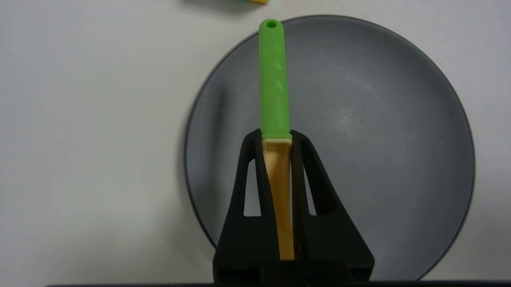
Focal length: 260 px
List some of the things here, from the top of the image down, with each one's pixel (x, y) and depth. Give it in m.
1. gray plate: [391, 134], 0.218 m
2. green and yellow object: [277, 138], 0.114 m

